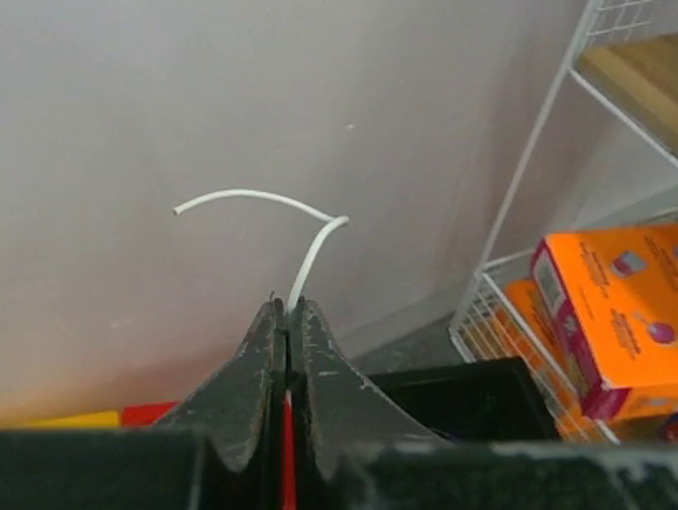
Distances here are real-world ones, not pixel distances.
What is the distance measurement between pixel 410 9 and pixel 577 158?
269 millimetres

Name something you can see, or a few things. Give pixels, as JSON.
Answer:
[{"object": "thin white cable", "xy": [313, 254]}]

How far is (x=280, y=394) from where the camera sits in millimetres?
92

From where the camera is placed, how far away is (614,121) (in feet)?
1.692

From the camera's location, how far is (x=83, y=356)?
0.357m

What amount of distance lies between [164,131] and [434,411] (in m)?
0.244

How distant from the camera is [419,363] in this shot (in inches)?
19.68

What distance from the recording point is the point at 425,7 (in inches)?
12.41

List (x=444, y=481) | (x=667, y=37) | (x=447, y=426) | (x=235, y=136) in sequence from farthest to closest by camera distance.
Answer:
(x=447, y=426) → (x=667, y=37) → (x=235, y=136) → (x=444, y=481)

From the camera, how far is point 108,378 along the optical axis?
38.4cm

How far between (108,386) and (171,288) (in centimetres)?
8.4

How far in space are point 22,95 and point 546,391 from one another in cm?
33.8

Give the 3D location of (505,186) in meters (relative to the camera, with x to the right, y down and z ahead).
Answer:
(0.124, -0.052, 0.493)

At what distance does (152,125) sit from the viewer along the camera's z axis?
27.4cm

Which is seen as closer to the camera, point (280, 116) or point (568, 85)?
point (280, 116)

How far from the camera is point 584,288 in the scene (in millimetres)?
377

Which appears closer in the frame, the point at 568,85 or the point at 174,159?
the point at 174,159

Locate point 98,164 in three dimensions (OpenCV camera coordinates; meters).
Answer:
(-0.104, -0.039, 0.272)
